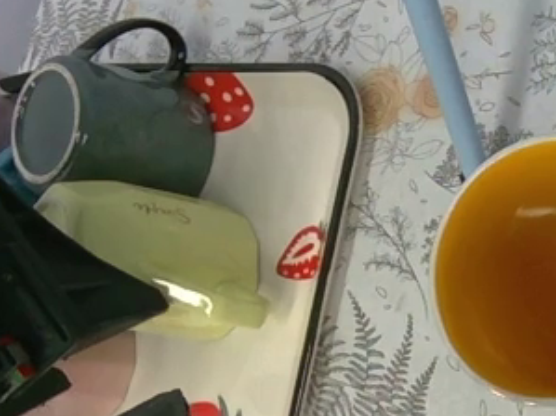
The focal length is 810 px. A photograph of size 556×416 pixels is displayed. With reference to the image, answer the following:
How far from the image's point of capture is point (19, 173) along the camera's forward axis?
522mm

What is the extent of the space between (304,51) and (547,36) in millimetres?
162

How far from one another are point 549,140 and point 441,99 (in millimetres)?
100

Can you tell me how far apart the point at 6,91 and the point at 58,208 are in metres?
0.161

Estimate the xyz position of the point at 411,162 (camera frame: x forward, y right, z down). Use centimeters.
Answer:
(43.4, 7.3, -2.4)

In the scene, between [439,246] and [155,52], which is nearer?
[439,246]

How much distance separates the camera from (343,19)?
0.491 metres

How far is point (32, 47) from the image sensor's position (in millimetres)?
725

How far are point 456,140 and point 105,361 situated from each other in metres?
0.287

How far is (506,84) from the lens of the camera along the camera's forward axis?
40.5 cm

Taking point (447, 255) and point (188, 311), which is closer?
point (447, 255)

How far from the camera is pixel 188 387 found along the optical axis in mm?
508

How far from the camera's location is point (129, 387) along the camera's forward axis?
0.548 meters

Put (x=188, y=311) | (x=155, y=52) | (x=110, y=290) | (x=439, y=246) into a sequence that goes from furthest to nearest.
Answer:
(x=155, y=52)
(x=188, y=311)
(x=110, y=290)
(x=439, y=246)

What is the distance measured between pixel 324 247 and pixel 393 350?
6.8 centimetres

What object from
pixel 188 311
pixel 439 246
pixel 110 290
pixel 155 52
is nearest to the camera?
pixel 439 246

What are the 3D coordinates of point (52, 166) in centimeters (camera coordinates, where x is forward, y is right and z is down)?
(49.2, -12.4, -2.2)

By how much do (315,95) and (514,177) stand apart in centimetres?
22.8

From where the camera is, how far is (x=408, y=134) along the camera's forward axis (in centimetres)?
44.0

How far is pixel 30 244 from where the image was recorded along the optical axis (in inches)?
14.08

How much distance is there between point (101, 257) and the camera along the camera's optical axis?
43.6cm

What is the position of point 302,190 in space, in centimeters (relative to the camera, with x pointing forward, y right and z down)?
(47.9, 1.6, -1.0)
